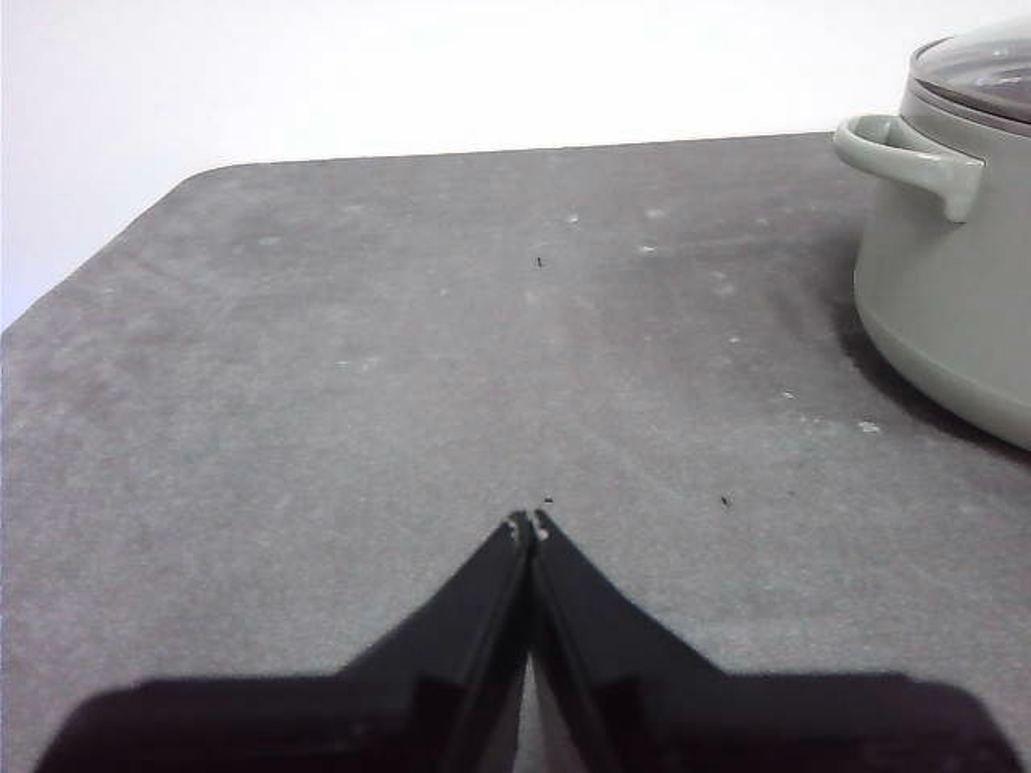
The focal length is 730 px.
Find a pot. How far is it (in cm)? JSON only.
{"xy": [943, 266], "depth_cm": 31.8}
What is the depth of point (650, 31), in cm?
69.1
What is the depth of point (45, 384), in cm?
41.8
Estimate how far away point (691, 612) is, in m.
0.263
